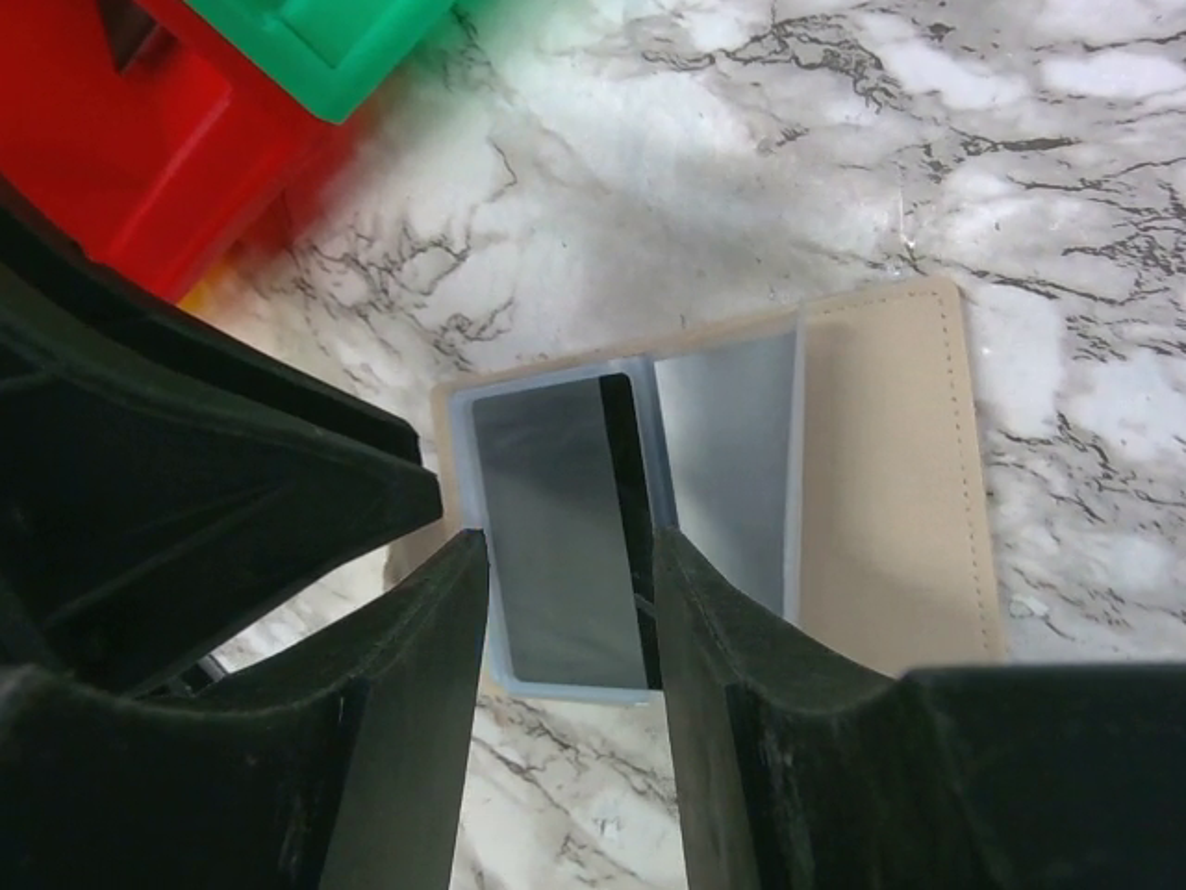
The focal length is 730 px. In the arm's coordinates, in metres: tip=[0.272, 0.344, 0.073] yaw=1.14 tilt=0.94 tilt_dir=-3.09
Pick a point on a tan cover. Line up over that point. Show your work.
Tan cover: pixel (899, 583)
Where the gripper would land: (680, 509)
Offset right in the image ~ 0.054 m
Offset up in the image ~ -0.014 m
Image right, in the arm's axes = (cos(yaw), sin(yaw)) = (cos(1.14), sin(1.14)) = (0.418, 0.909)
Image up, in the arm's axes = (-sin(yaw), cos(yaw)) = (-0.909, 0.418)
Move = offset right * image right + offset up * image up = 0.054 * (0.418, 0.909) + (-0.014) * (-0.909, 0.418) = (0.035, 0.043) m
New position = tip + move = (0.272, 0.344) + (0.035, 0.043) = (0.307, 0.387) m
Distance to move = sqrt(0.035**2 + 0.043**2) = 0.055 m
Lined up already (within 0.02 m)? 0.055 >= 0.02, so no
